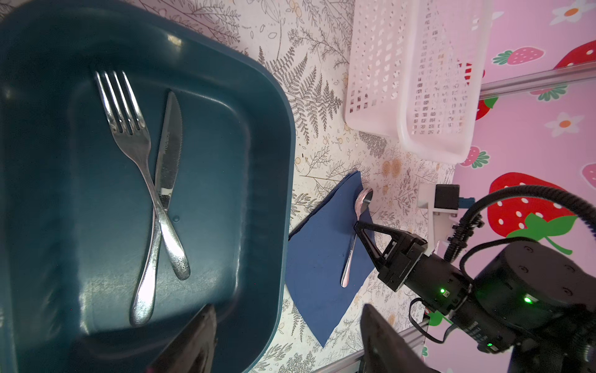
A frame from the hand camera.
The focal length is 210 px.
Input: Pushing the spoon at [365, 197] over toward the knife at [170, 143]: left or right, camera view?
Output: left
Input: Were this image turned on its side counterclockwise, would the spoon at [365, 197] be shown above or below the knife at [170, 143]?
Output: above
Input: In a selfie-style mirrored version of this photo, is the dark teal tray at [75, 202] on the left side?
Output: no
